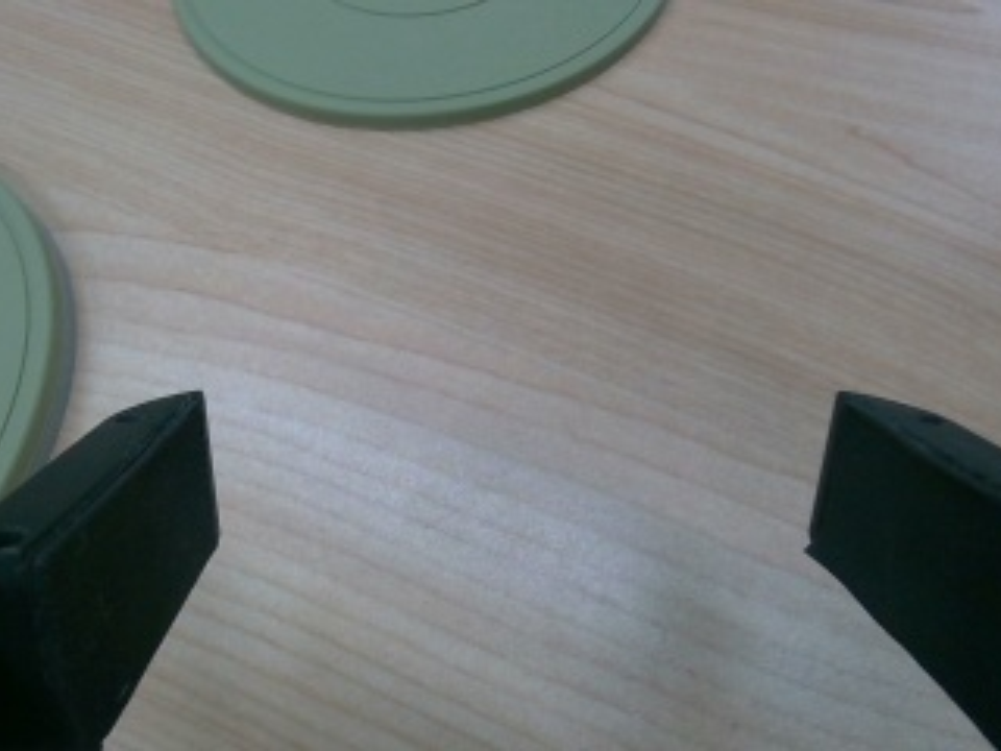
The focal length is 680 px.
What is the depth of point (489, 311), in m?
0.16
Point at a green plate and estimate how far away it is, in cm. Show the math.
Pixel: (398, 64)
Edge pixels: (214, 62), (608, 62)
Apparent size = 608 - 214 = 394 px
True size ~ 11.1 cm
Distance from the camera = focal length * true size / apparent size = 680 * 11.1 / 394 = 19.2 cm
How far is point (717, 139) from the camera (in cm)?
17.6
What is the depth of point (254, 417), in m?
0.15
